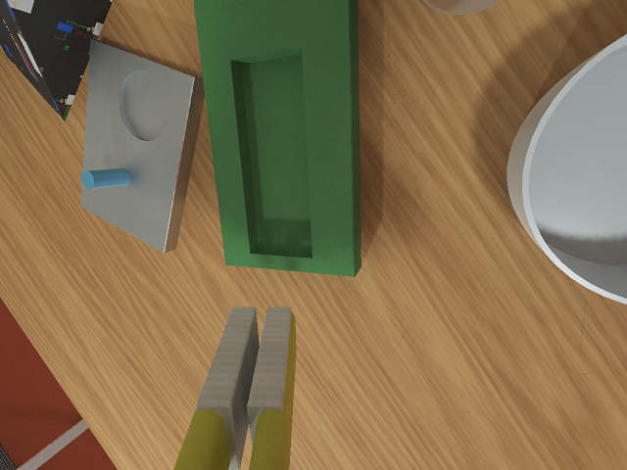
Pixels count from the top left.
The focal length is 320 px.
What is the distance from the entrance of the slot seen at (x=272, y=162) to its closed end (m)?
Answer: about 0.009 m
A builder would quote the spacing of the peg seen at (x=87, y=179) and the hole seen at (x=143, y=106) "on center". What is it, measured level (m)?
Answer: about 0.046 m
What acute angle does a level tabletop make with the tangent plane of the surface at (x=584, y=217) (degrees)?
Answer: about 0°
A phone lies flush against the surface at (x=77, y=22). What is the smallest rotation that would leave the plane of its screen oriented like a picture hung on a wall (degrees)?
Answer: about 0°
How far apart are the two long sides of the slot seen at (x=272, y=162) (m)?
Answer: about 0.036 m
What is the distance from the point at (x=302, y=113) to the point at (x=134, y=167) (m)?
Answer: about 0.111 m
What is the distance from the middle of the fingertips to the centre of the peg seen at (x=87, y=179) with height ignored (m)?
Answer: about 0.136 m
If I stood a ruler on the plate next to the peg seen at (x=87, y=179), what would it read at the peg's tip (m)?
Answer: about 0.023 m
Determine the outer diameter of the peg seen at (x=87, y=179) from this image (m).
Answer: about 0.010 m
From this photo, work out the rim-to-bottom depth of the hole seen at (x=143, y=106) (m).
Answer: about 0.003 m
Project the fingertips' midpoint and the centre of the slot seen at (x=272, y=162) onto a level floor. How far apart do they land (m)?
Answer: about 0.063 m
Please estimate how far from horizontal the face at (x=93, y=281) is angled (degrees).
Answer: about 0°
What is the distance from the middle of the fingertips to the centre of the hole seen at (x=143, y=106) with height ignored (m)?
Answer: about 0.136 m
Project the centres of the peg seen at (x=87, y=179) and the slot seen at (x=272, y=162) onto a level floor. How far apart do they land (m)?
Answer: about 0.106 m
